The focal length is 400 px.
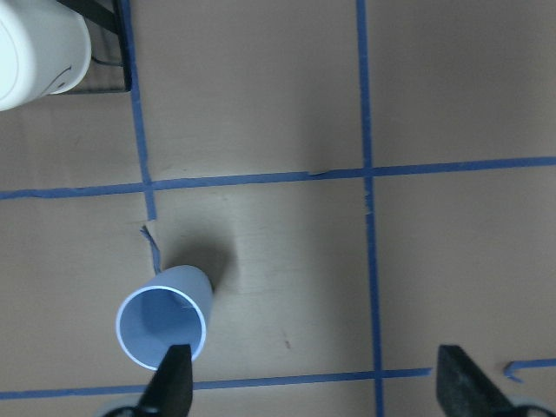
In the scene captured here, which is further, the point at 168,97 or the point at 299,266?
the point at 299,266

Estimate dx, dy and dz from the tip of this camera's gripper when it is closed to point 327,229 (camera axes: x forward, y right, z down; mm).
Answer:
(280, 40, -36)

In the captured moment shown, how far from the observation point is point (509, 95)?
41.8 centimetres

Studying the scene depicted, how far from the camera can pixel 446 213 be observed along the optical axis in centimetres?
43.8

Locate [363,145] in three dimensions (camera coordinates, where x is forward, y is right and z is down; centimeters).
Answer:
(42.6, 8.8, -6.8)

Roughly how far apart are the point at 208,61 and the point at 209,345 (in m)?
0.31

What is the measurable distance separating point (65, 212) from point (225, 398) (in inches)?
10.94

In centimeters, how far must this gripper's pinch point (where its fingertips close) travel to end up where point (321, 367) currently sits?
33.3

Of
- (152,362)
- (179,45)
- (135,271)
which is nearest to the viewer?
(152,362)

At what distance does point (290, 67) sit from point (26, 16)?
0.765 feet

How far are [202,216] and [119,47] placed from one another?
18.9 cm

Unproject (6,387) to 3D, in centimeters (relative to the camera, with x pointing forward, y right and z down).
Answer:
(46.9, -32.1, 20.8)

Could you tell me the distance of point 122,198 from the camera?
17.12 inches

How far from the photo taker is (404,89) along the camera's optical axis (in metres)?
0.42

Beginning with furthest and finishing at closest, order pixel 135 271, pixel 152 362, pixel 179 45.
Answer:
pixel 135 271
pixel 179 45
pixel 152 362

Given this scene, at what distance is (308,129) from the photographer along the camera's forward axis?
1.390ft

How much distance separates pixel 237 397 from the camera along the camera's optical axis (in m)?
0.47

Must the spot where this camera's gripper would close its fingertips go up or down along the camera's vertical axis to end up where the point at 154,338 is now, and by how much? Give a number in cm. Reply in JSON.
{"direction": "down", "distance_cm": 6.7}

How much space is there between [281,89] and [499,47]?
227 mm

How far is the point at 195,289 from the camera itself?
37.6 centimetres

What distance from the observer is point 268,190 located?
0.43 metres

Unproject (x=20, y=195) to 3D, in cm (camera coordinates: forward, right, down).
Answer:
(43.4, -28.1, -1.6)

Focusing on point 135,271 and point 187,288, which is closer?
point 187,288

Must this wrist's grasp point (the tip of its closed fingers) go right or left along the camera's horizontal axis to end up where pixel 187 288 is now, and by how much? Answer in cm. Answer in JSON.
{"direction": "left", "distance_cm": 9.6}

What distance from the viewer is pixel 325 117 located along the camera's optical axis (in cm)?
42.2

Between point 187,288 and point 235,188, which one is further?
point 235,188

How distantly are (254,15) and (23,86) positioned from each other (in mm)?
228
